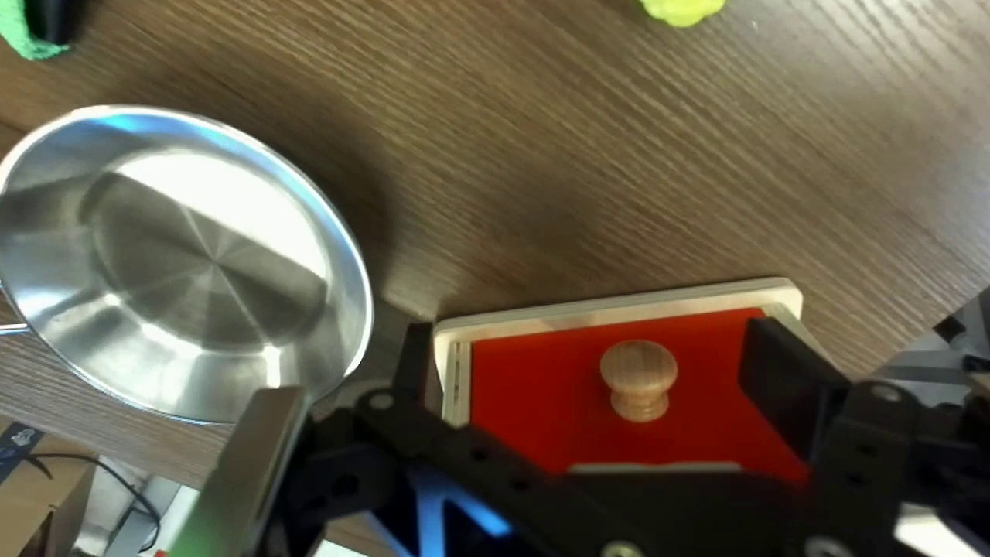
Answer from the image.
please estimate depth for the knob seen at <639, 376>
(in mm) 187 millimeters
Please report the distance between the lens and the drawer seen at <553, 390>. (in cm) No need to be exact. 20 centimeters
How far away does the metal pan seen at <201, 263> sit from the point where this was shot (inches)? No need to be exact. 9 inches
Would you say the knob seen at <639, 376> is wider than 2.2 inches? no
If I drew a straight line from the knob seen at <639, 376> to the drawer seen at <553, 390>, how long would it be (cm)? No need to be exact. 3 centimeters
